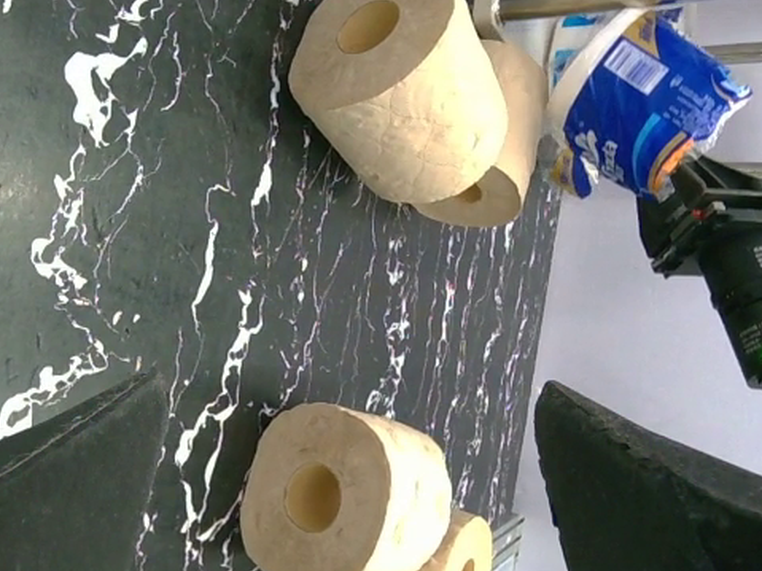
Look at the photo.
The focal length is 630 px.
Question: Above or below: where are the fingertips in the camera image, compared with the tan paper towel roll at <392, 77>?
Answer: below

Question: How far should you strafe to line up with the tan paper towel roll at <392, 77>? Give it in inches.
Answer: right 0.8 in

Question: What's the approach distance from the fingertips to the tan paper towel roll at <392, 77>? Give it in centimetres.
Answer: approximately 23.6 cm

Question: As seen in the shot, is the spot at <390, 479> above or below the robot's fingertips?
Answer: below

